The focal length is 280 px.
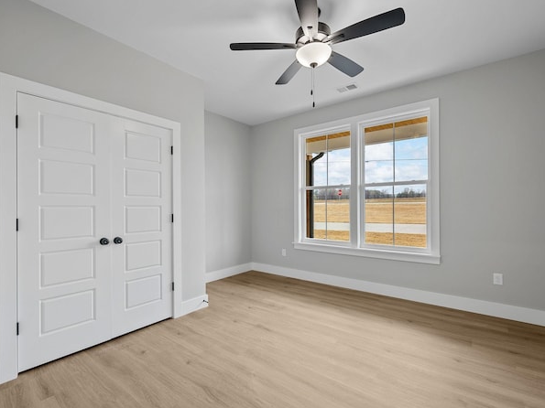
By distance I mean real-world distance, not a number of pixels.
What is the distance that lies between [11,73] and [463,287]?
477 centimetres

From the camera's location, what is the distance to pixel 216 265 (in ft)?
15.4

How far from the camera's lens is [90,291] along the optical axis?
2403 mm

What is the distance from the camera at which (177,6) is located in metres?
2.19

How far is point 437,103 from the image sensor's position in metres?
3.44

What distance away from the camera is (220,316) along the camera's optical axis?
3104 millimetres

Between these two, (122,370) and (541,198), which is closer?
(122,370)

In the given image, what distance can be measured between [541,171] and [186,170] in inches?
149

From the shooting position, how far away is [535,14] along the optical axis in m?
2.31

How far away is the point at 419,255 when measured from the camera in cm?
354

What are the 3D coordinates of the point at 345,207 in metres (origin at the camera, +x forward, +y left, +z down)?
(4.31, -1.13, 0.05)

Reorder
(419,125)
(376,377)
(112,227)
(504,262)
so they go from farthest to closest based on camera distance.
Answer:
(419,125)
(504,262)
(112,227)
(376,377)

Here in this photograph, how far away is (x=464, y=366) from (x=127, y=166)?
336 cm

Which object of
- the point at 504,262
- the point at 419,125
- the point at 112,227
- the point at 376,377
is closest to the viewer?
the point at 376,377

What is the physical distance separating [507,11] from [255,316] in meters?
3.63

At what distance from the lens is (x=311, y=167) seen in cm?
475

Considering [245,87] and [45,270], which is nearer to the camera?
[45,270]

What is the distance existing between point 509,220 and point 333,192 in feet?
7.08

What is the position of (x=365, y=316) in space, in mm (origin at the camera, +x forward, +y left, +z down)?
(3130, -1040, 1264)

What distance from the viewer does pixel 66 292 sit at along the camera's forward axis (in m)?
2.26

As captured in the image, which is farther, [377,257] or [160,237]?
[377,257]

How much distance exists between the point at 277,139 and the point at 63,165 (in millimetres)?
3411

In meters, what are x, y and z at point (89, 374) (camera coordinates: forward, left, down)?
(2.03, 1.36, 1.27)
